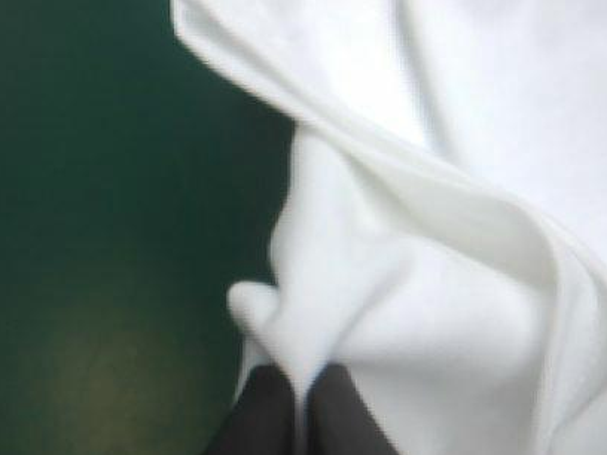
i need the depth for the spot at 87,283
25.3 cm
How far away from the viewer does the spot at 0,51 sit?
25.2 cm
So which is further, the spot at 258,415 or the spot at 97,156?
the spot at 97,156
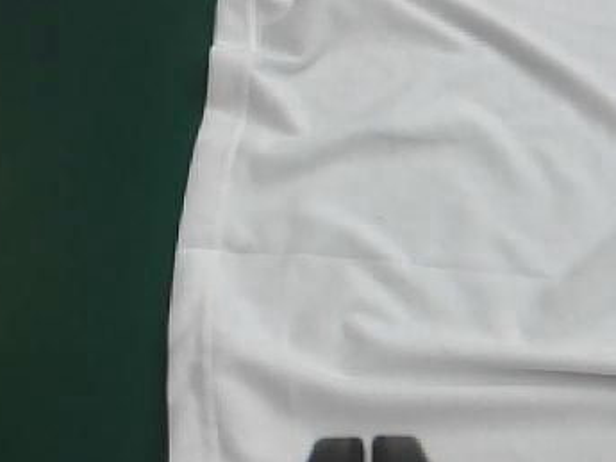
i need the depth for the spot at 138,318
40.7 cm
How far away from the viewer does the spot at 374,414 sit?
38.2 cm
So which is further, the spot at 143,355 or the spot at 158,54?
the spot at 158,54
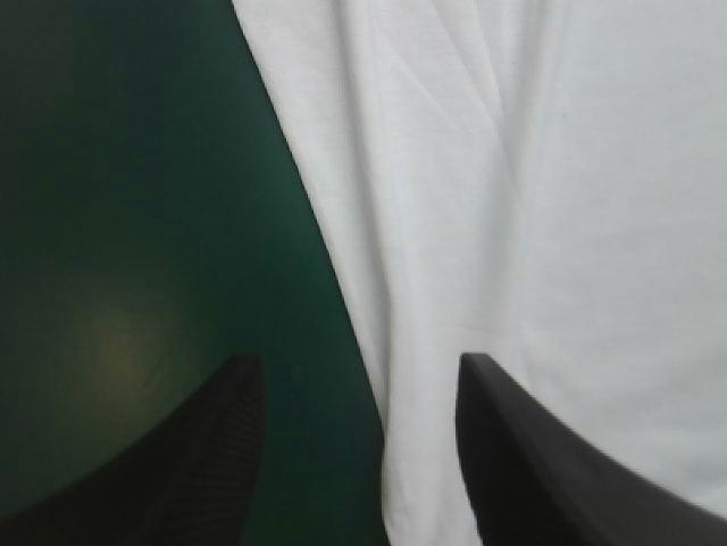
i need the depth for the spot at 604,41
28.8 cm
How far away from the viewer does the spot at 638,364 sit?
28.7 cm
